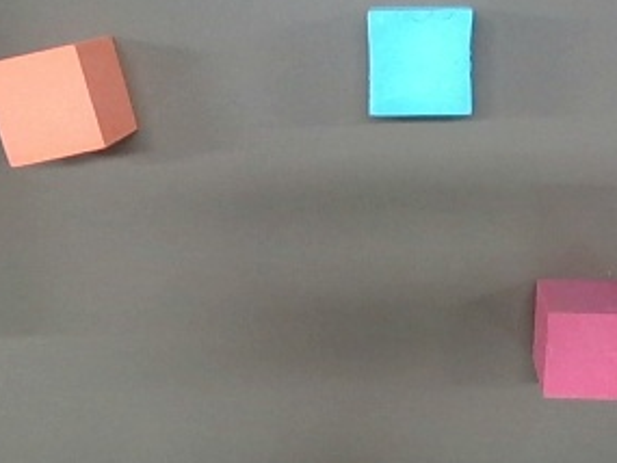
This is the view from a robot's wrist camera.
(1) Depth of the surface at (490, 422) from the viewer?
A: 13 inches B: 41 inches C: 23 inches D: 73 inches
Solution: C
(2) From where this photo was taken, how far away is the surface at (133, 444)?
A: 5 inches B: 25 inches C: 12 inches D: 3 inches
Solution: B
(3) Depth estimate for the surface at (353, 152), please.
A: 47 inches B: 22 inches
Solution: B
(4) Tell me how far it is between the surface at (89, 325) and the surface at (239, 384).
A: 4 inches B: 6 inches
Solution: A
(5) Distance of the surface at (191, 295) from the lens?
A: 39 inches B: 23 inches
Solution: B
